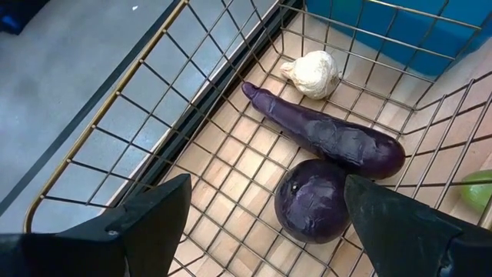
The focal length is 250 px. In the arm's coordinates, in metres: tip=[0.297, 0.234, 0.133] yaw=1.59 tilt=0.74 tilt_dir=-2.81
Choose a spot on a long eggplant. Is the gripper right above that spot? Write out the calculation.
Long eggplant: at (330, 134)
Going straight down, the gripper lands at: (293, 204)
Gap right in the picture ≈ 0.034 m
Gap up in the picture ≈ 0.059 m
Picture right, in the arm's axes = (cos(yaw), sin(yaw)) = (cos(1.59), sin(1.59)) = (-0.019, 1.000)
Picture up, in the arm's axes = (-sin(yaw), cos(yaw)) = (-1.000, -0.019)
Move = gap right × picture right + gap up × picture up = 0.034 × (-0.019, 1.000) + 0.059 × (-1.000, -0.019) = (-0.060, 0.033) m
Target = tip + move = (0.297, 0.234) + (-0.060, 0.033) = (0.237, 0.267) m
Length of the move = √((-0.060)² + 0.033²) = 0.068 m
Lined up (within 0.02 m)? 0.068 ≥ 0.02, so no
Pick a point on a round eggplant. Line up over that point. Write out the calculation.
Round eggplant: at (311, 201)
Going straight down, the gripper lands at: (293, 204)
Gap right in the picture ≈ 0.014 m
Gap up in the picture ≈ 0.002 m
Picture right, in the arm's axes = (cos(yaw), sin(yaw)) = (cos(1.59), sin(1.59)) = (-0.019, 1.000)
Picture up, in the arm's axes = (-sin(yaw), cos(yaw)) = (-1.000, -0.019)
Move = gap right × picture right + gap up × picture up = 0.014 × (-0.019, 1.000) + 0.002 × (-1.000, -0.019) = (-0.002, 0.014) m
Target = tip + move = (0.297, 0.234) + (-0.002, 0.014) = (0.295, 0.248) m
Length of the move = √((-0.002)² + 0.014²) = 0.014 m
Lined up before the move (within 0.02 m)? 0.014 < 0.02, so yes
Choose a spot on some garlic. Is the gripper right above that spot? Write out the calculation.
Garlic: at (314, 73)
Going straight down, the gripper lands at: (293, 204)
Gap right in the picture ≈ 0.026 m
Gap up in the picture ≈ 0.121 m
Picture right, in the arm's axes = (cos(yaw), sin(yaw)) = (cos(1.59), sin(1.59)) = (-0.019, 1.000)
Picture up, in the arm's axes = (-sin(yaw), cos(yaw)) = (-1.000, -0.019)
Move = gap right × picture right + gap up × picture up = 0.026 × (-0.019, 1.000) + 0.121 × (-1.000, -0.019) = (-0.121, 0.024) m
Target = tip + move = (0.297, 0.234) + (-0.121, 0.024) = (0.176, 0.258) m
Length of the move = √((-0.121)² + 0.024²) = 0.123 m
Lined up (within 0.02 m)? 0.123 ≥ 0.02, so no
